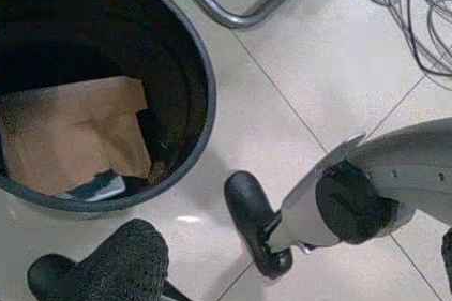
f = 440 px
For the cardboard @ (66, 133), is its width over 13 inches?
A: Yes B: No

B

